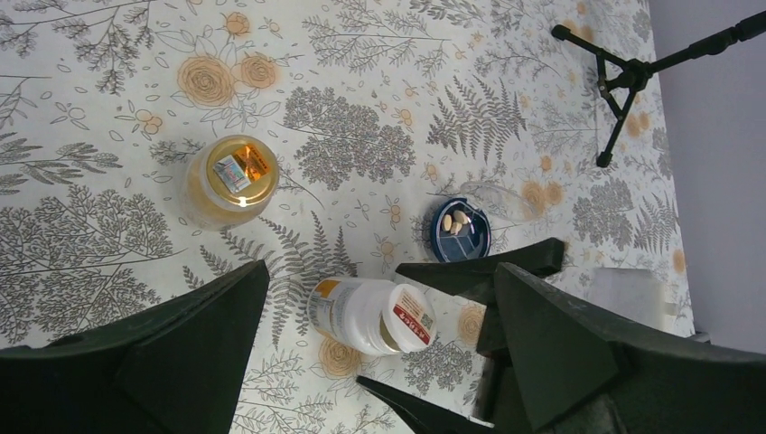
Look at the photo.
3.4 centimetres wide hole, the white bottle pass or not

no

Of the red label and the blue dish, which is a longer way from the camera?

the blue dish

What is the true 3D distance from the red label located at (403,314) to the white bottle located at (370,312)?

approximately 2.0 centimetres

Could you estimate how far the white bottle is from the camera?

approximately 22.9 centimetres

